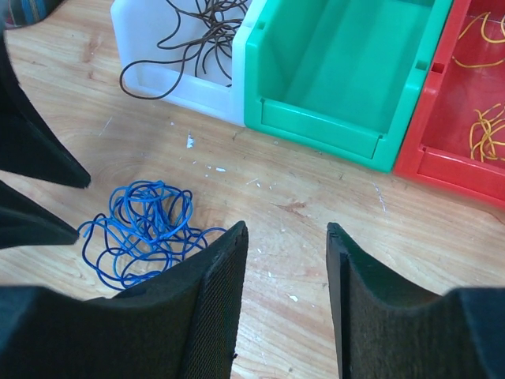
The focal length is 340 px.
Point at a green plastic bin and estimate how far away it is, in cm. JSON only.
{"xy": [340, 53], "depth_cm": 30.7}
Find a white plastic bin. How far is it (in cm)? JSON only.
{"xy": [143, 17], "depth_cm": 27.7}
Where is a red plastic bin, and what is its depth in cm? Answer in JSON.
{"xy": [463, 90], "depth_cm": 27.9}
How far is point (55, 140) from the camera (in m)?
0.223
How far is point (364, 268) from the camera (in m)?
0.093
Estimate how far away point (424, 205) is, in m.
0.264
